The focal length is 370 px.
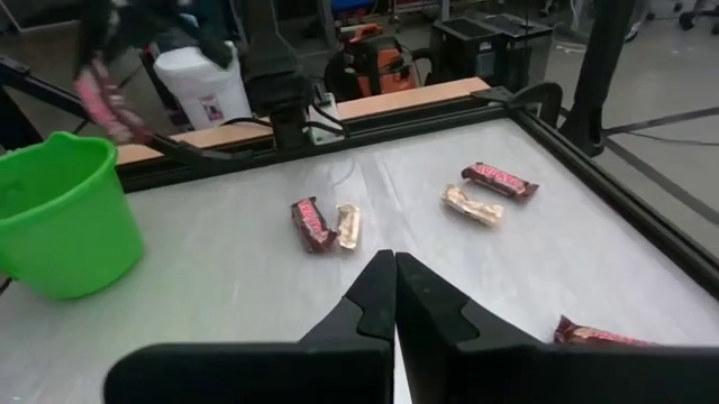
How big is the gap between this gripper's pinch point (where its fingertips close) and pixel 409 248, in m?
0.308

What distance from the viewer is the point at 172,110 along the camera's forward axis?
101.82 inches

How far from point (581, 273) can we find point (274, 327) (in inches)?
12.00

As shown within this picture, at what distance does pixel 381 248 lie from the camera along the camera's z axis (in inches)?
16.44

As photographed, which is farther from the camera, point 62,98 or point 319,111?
point 319,111

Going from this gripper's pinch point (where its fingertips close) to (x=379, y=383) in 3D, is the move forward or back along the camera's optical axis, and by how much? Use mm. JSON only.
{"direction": "back", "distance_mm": 73}

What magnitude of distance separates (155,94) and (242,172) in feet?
10.266

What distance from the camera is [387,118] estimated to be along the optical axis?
63.0 cm

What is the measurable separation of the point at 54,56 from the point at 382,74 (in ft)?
14.523

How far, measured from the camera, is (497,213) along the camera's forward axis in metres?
0.412

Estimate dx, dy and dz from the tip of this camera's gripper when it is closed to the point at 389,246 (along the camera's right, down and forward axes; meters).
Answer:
(0.023, 0.031, 0.309)

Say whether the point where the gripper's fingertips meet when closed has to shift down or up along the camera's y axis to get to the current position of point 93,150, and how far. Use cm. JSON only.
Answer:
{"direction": "up", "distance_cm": 7.9}

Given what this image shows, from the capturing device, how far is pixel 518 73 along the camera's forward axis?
6.754 feet

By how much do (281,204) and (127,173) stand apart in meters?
0.298

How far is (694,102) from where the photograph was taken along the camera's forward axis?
7.174 feet

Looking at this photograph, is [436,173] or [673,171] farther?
[673,171]

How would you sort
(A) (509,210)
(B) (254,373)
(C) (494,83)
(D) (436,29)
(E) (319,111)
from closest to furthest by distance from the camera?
1. (B) (254,373)
2. (A) (509,210)
3. (E) (319,111)
4. (C) (494,83)
5. (D) (436,29)

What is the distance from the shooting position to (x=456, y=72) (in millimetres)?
2176

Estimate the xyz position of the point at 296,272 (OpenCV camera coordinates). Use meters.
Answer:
(-0.071, 0.076, 0.405)

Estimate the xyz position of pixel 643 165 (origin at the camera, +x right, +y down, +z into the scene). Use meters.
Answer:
(1.412, -0.188, 1.803)

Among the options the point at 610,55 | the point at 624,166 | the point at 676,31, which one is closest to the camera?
the point at 610,55

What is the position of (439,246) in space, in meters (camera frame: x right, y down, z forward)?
(0.089, 0.048, 0.408)

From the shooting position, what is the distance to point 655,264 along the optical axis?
0.353 m

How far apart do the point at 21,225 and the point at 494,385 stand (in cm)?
40.6

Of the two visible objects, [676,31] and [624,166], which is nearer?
[624,166]

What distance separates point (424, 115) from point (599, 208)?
12.30 inches

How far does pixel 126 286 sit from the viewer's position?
1.371 ft
